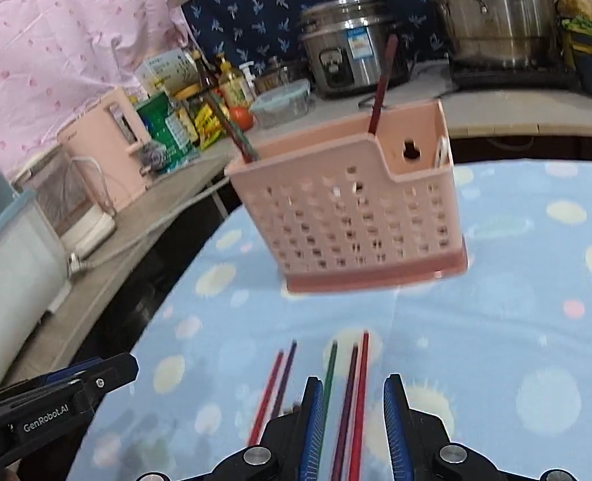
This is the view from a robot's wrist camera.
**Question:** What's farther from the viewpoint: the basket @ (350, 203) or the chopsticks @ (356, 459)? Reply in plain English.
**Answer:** Comparing the chopsticks @ (356, 459) and the basket @ (350, 203), the more distant object is the basket.

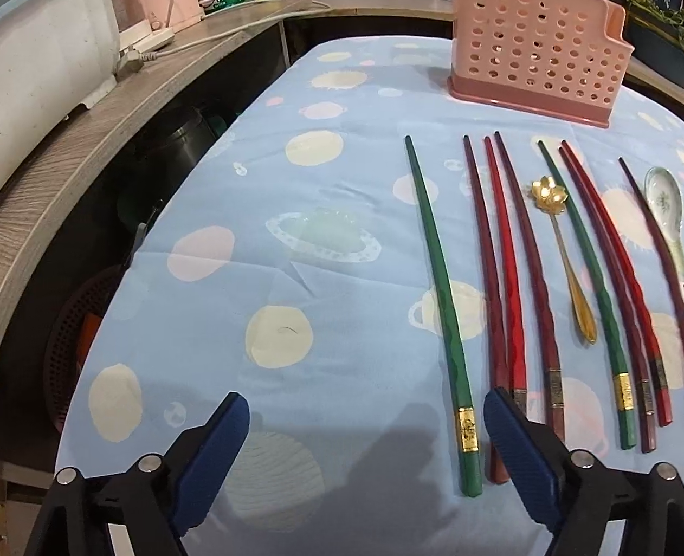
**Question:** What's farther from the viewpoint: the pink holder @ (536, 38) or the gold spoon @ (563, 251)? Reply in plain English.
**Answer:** Comparing the gold spoon @ (563, 251) and the pink holder @ (536, 38), the more distant object is the pink holder.

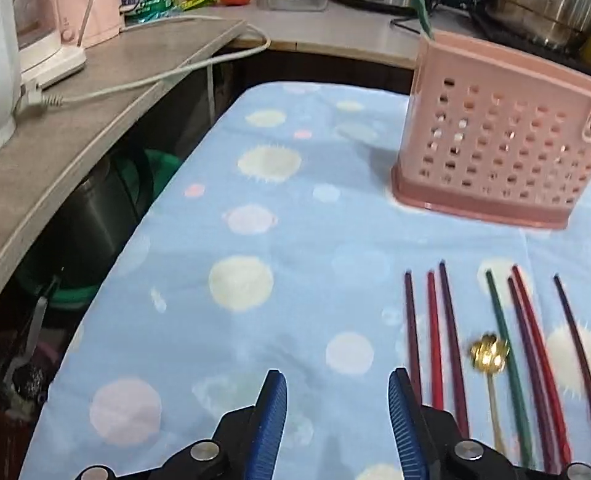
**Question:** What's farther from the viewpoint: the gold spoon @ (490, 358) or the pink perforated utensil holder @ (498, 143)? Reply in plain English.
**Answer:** Comparing the pink perforated utensil holder @ (498, 143) and the gold spoon @ (490, 358), the more distant object is the pink perforated utensil holder.

